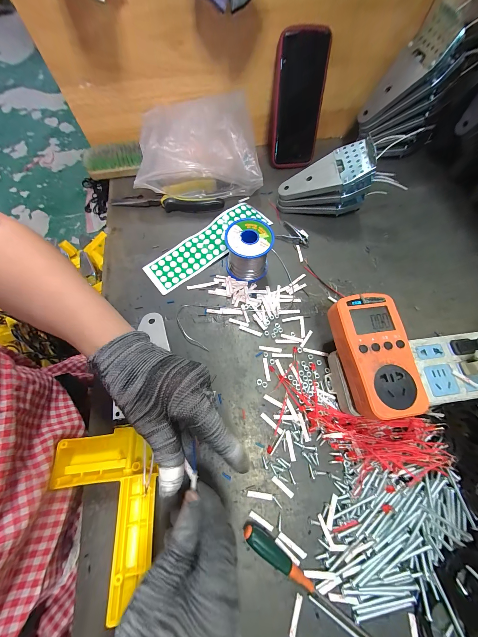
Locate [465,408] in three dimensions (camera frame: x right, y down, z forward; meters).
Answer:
(0.272, 0.108, 0.273)

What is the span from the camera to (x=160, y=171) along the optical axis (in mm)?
346

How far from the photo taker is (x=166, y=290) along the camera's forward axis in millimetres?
341

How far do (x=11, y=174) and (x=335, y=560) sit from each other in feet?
8.65

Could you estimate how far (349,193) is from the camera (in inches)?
13.99

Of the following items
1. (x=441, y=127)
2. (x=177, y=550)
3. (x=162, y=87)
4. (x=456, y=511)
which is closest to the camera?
(x=177, y=550)

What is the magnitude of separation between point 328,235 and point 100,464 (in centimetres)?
45.8

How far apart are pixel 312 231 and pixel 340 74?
28.7 centimetres

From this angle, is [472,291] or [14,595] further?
[472,291]

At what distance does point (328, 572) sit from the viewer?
221mm

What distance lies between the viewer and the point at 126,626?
0.14 metres

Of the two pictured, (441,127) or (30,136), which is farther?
(30,136)

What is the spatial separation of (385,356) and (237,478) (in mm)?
207

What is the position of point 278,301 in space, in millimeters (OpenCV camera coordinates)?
(58, -25, 336)

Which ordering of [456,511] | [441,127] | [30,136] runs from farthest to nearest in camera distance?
[30,136], [441,127], [456,511]

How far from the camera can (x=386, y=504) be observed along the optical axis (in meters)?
0.24

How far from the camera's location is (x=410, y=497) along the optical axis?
9.35 inches

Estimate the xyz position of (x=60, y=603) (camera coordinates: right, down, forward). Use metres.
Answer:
(-0.202, 0.322, 0.256)

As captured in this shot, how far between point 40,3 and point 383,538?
70.6cm

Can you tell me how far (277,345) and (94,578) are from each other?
299mm

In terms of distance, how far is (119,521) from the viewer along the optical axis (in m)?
0.21

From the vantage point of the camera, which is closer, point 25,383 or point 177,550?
point 177,550

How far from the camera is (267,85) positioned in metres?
0.40
